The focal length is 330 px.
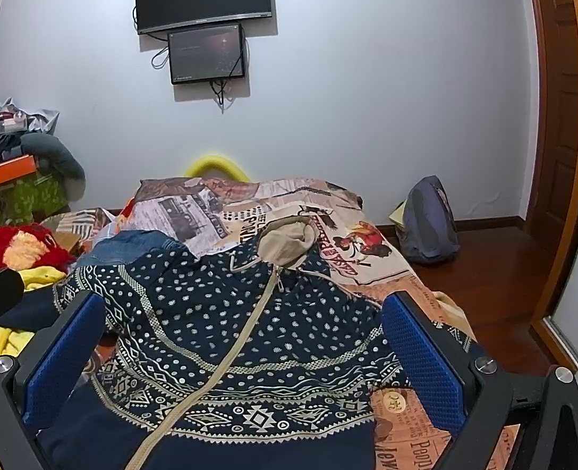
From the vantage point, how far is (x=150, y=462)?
0.240 meters

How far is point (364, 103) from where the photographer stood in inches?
65.28

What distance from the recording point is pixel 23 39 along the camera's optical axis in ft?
4.346

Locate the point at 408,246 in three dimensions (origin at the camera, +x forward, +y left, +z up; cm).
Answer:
(166.6, -63.6, -7.2)

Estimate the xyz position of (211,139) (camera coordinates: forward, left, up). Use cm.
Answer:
(171.7, 42.1, 52.9)

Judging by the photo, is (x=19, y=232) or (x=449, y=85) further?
(x=449, y=85)

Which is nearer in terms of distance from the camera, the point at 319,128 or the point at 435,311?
the point at 435,311

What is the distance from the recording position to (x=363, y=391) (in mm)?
367

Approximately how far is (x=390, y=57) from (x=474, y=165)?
0.861 metres

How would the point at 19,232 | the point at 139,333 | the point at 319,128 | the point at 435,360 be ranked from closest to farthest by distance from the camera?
the point at 435,360
the point at 139,333
the point at 19,232
the point at 319,128

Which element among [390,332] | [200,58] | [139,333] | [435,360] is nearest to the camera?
[435,360]

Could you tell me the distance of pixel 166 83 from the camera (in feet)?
5.142

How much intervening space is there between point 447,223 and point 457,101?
0.723 m

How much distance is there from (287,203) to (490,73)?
5.483ft

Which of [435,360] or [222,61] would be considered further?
[222,61]

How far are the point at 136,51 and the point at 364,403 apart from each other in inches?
74.74

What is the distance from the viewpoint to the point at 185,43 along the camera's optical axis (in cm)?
140.7

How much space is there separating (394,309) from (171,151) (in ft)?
6.027

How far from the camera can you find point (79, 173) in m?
1.710

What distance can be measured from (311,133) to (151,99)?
3.025ft

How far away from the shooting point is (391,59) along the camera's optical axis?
155.3cm

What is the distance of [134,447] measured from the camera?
0.254 m

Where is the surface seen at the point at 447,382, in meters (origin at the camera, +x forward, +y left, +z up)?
(0.077, -0.045, -0.041)
